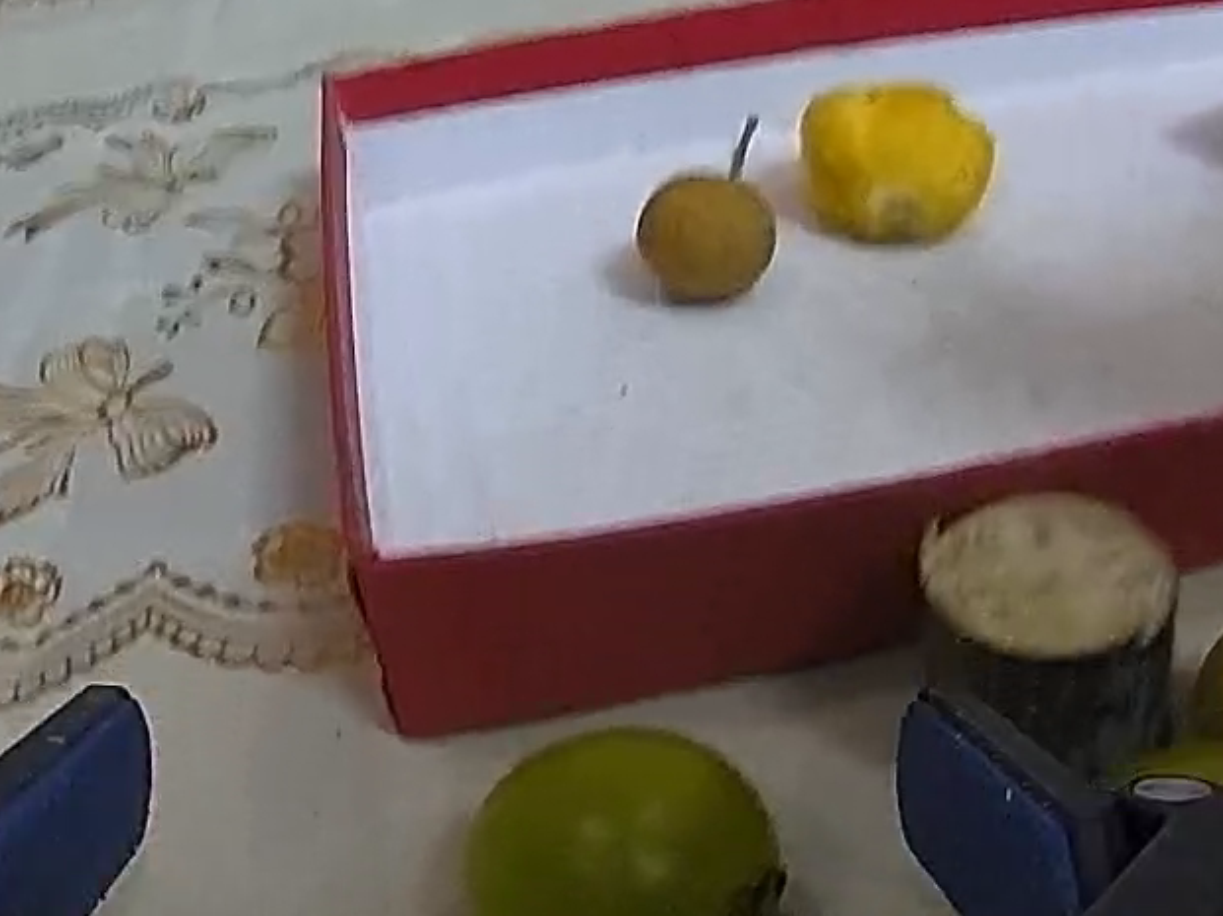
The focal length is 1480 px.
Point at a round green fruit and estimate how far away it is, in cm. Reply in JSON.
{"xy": [621, 865], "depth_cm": 15.5}
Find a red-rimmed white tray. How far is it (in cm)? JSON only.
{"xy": [654, 438], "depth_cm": 26.3}
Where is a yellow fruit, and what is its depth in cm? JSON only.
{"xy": [895, 162], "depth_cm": 30.1}
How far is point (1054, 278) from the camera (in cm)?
29.1
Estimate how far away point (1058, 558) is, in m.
0.18
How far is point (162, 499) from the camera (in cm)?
26.8
